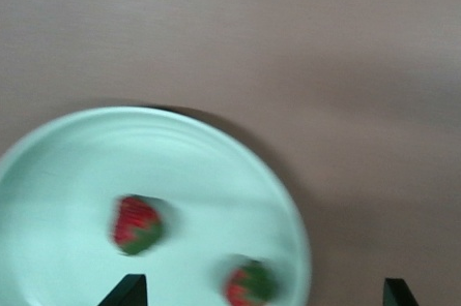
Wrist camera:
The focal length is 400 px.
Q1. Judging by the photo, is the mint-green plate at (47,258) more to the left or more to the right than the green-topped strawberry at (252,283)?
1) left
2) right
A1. 1

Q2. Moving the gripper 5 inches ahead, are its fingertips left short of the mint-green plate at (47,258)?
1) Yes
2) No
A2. 2

